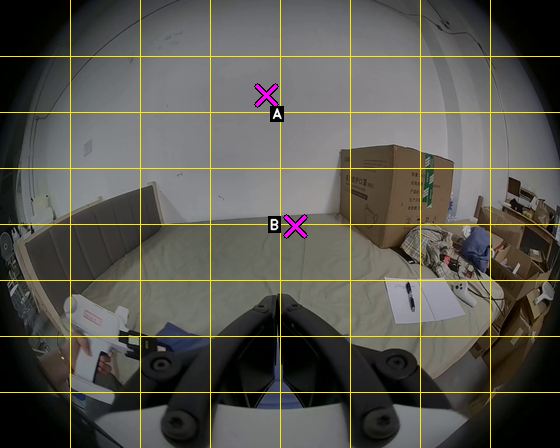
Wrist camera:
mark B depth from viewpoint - 1059 millimetres
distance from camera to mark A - 946 millimetres
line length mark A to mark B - 961 millimetres
